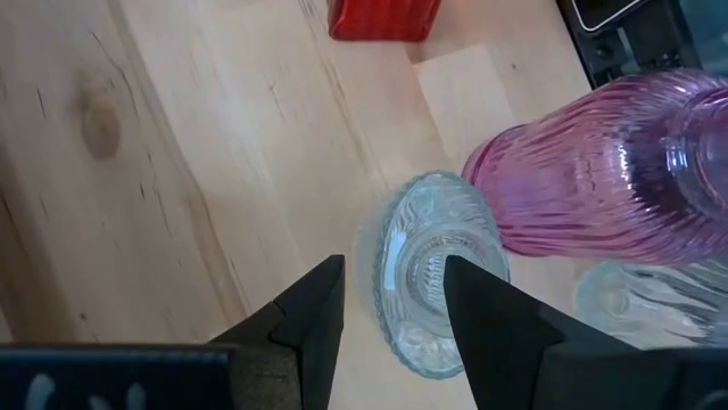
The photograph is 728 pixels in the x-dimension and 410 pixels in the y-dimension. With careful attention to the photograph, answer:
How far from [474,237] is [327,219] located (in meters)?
0.086

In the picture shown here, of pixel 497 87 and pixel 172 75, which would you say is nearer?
pixel 172 75

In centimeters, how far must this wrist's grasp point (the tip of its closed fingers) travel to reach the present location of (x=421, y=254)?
1.0

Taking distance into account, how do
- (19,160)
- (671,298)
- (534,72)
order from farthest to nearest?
(534,72) > (19,160) > (671,298)

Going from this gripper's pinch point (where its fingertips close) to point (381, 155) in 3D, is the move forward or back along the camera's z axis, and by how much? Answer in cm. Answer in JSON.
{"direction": "forward", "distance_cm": 8.0}

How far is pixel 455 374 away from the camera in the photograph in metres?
0.118

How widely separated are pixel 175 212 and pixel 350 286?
0.299 ft

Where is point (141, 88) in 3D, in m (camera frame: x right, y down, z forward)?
(-0.108, -0.058, 0.176)

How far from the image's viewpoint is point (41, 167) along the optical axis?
16.7 cm

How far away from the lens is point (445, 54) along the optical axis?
19.8cm

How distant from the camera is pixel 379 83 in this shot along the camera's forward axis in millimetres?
192

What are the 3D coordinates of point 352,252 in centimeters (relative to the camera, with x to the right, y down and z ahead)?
(-0.7, 2.2, 18.4)

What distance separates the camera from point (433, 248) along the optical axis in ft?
0.378

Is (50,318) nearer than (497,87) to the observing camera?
Yes

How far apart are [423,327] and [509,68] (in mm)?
156

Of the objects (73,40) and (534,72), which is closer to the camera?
(73,40)

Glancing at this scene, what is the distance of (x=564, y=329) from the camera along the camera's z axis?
63mm

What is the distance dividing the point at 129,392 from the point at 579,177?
12.2cm

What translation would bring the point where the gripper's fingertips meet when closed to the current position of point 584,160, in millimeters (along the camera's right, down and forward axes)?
(57, -34, 3)

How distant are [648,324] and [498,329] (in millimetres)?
122

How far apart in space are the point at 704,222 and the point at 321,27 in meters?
0.175

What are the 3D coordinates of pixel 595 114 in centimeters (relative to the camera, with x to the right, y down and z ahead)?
(7.1, -2.9, 11.4)

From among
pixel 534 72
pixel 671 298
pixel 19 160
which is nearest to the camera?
pixel 671 298

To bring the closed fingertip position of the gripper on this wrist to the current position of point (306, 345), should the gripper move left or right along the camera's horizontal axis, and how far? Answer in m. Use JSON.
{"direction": "left", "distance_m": 0.020}

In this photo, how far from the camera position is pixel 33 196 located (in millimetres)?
166

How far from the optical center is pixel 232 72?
0.182 metres

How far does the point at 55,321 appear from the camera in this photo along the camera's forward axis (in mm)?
164
